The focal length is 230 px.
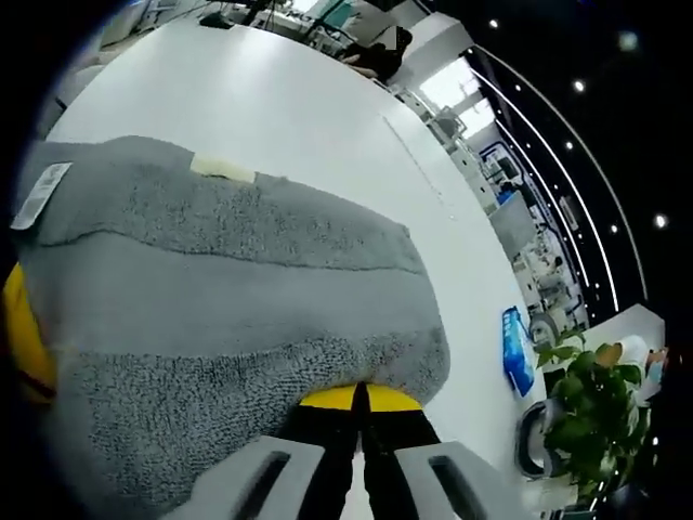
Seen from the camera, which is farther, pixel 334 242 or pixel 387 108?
pixel 387 108

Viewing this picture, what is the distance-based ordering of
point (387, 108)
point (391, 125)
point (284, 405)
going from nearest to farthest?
point (284, 405), point (391, 125), point (387, 108)

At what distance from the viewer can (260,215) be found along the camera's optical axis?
0.111 m

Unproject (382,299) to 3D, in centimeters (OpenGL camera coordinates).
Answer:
(1.7, -1.4, -14.1)

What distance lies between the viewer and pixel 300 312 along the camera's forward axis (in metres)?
0.102

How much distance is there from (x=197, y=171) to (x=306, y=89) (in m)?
0.278

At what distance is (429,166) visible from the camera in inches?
18.51

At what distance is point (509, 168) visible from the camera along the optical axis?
13.028ft

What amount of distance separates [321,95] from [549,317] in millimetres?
929

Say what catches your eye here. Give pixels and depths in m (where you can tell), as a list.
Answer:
- grey towel [217,293]: 0.082 m
- white table [271,98]: 0.185 m
- plant [585,401]

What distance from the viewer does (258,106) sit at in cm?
16.6

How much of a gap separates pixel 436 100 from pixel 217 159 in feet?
19.219

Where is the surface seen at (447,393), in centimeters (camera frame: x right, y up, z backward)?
(8.4, -10.6, -17.7)

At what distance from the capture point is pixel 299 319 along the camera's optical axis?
0.100 metres

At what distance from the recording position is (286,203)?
12.6 cm

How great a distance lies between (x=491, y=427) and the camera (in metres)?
0.212

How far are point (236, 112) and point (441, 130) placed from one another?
9.301 ft

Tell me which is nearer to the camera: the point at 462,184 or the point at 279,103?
the point at 279,103
